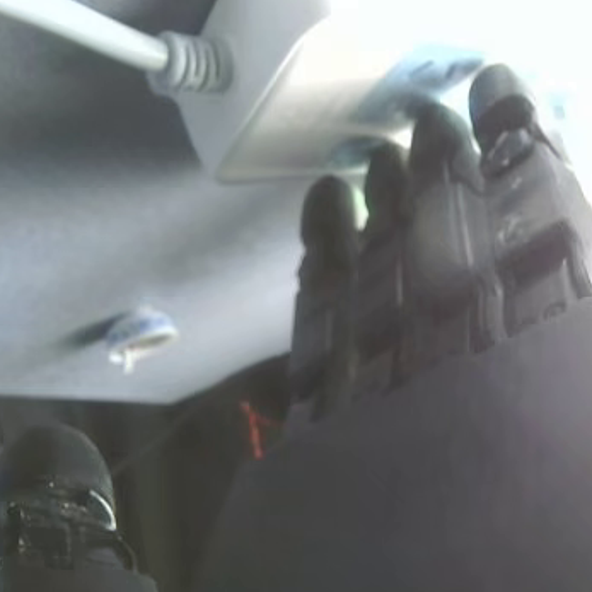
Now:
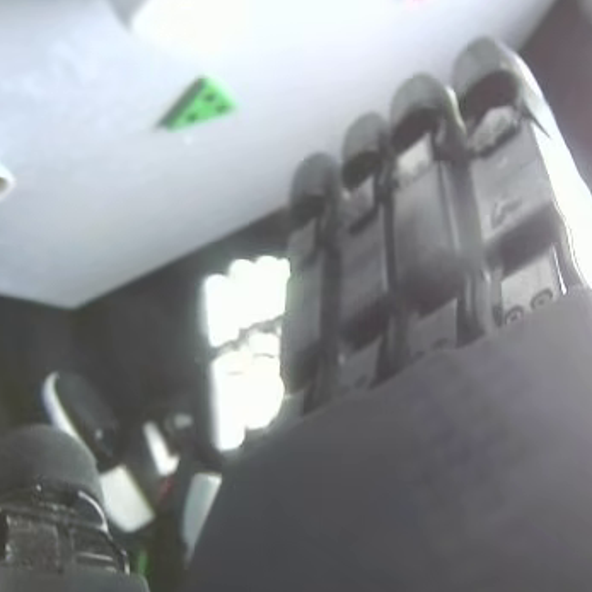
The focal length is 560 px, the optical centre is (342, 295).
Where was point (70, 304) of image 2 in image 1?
[172, 399]
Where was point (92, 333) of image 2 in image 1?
[189, 428]
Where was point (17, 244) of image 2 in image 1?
[151, 364]
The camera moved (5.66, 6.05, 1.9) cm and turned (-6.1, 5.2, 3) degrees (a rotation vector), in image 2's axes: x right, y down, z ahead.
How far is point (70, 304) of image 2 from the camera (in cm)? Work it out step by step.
Same point in image 1: (172, 399)
Lens distortion: small
Without the rotation = (172, 399) rotated by (6.1, -5.2, -3) degrees = (122, 351)
Shift in x = 122 - 70 = 52 px
Pixels from centre = 122 - 342 = -220 px
Depth = (focal length · move right - pixels from centre · move ahead) / shift = (560 · 5.66 - (-220) · 1.9) / 52 = (3169.6 - (-418)) / 52 = 3587.6 / 52 = 69.0 cm
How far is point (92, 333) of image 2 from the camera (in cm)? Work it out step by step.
Same point in image 1: (189, 428)
Lens distortion: small
Without the rotation = (189, 428) rotated by (6.1, -5.2, -3) degrees = (142, 378)
Shift in x = 142 - 92 = 50 px
Pixels from centre = 142 - 342 = -200 px
Depth = (focal length · move right - pixels from centre · move ahead) / shift = (560 · 5.66 - (-200) · 1.9) / 50 = (3169.6 - (-380)) / 50 = 3549.6 / 50 = 71.0 cm
